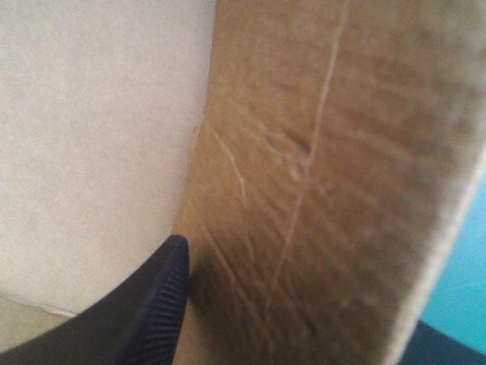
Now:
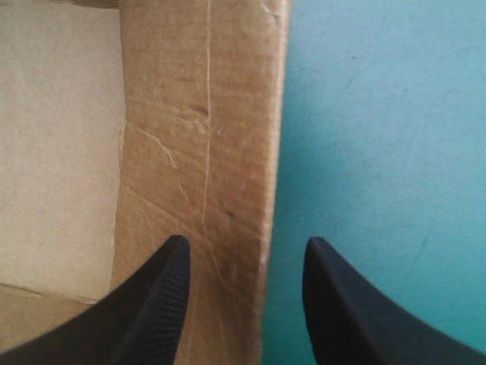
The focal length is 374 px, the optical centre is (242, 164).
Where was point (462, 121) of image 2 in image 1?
out of view
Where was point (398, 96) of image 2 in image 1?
out of view
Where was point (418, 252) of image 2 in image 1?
out of view
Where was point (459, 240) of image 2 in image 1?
out of view
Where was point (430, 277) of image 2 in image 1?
out of view
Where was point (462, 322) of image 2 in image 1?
out of view
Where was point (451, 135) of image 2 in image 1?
out of view
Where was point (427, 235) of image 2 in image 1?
out of view
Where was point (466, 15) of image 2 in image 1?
out of view
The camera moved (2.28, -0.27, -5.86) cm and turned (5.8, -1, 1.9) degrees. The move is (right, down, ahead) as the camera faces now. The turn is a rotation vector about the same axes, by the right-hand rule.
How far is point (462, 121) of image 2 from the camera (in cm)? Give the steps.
Match in image 1: out of view, so can't triangulate
Estimated depth ~ 19.4 cm
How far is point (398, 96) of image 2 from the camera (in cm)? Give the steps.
Match in image 1: out of view, so can't triangulate
Estimated depth ~ 19.6 cm
